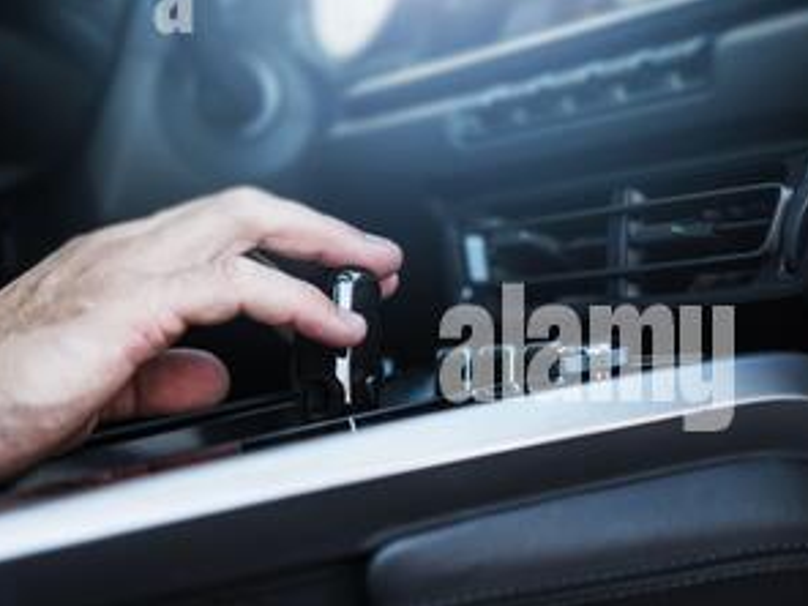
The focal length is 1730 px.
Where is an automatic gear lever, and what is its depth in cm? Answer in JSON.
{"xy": [345, 367], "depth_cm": 83.3}
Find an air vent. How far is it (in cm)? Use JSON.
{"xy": [648, 241], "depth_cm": 96.1}
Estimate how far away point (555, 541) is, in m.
0.739
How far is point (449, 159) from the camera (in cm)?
115.9
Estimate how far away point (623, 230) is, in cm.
98.0
